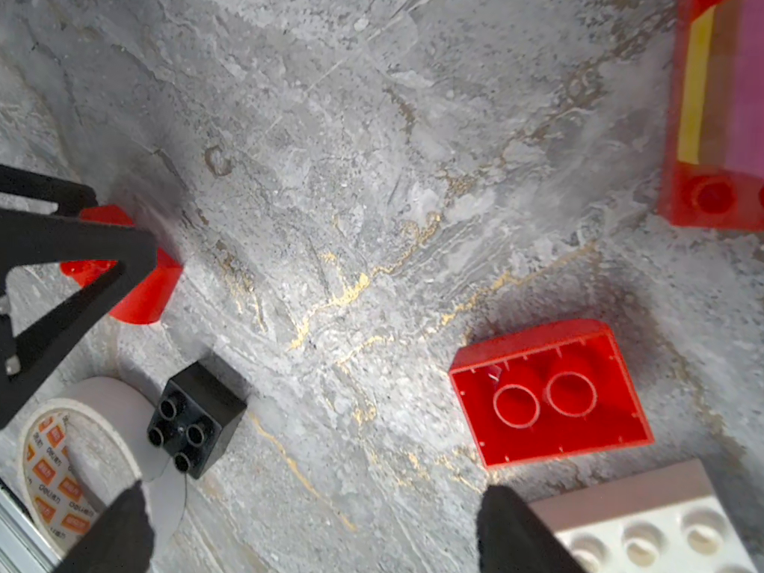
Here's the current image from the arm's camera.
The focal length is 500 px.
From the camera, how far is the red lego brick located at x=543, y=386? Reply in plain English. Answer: Around 151 mm.
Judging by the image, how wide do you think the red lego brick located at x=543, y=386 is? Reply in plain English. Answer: Around 47 mm, I'd say.
